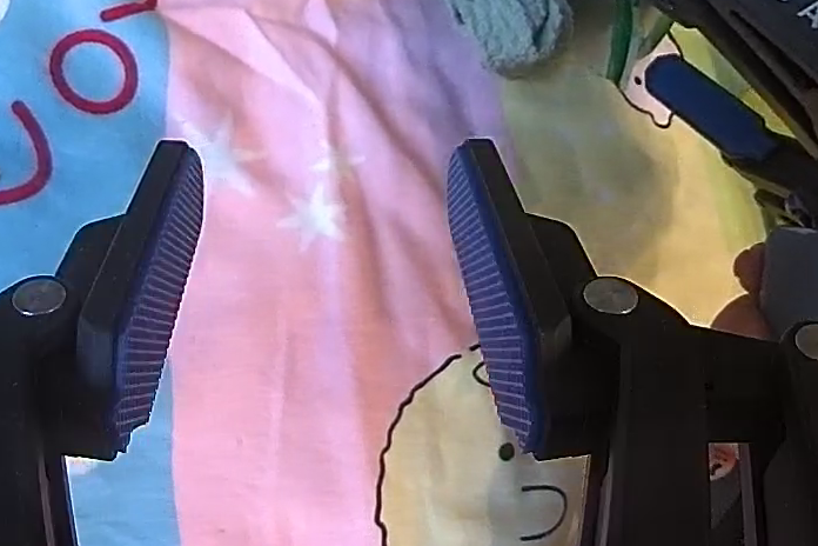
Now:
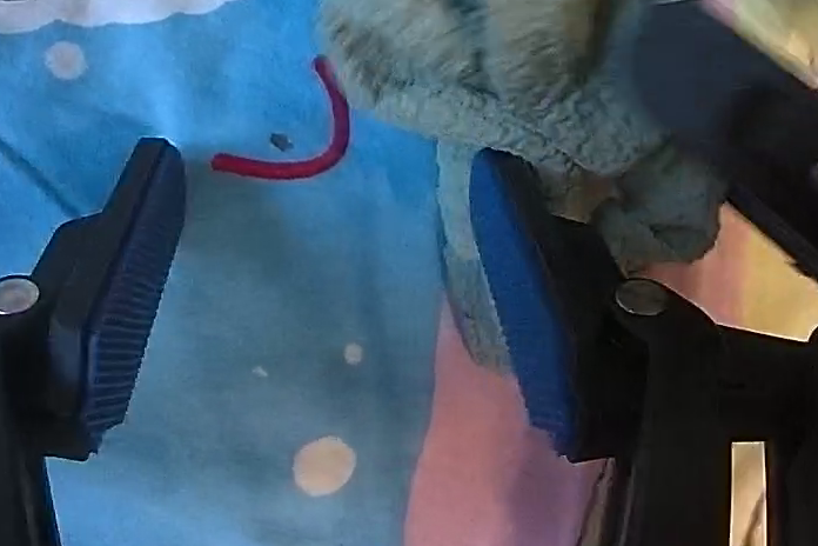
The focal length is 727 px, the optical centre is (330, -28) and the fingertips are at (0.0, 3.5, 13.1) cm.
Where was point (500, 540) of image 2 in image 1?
[288, 515]
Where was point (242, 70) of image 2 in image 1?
out of view
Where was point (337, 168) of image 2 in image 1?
[44, 192]
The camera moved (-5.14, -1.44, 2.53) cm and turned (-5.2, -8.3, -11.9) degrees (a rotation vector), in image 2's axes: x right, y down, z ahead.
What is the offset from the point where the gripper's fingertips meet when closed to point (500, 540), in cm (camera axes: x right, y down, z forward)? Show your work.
Match in image 1: (288, 515)
Lens distortion: too large to triangulate
Depth ≈ 12.0 cm
Right of the camera ≈ 3.7 cm
Down from the camera ≈ 12.4 cm
From the fingertips = (right, down, depth) - fingertips = (3.7, 12.4, 12.0) - (0.0, 3.5, 13.1) = (3.7, 8.9, -1.1) cm
Between the fingers? no
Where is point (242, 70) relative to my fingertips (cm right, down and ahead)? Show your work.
Match in image 1: out of view, so can't triangulate
Depth ≈ 13.6 cm
Right of the camera = (x - centre x) × depth / focal length = (242 - 330) × 13.6 / 727 = -1.6 cm
Down from the camera = (y - centre y) × depth / focal length = (70 - (-28)) × 13.6 / 727 = 1.8 cm
From the fingertips = (right, down, depth) - fingertips = (-1.6, 1.8, 13.6) - (0.0, 3.5, 13.1) = (-1.6, -1.7, 0.5) cm
Between the fingers? maybe
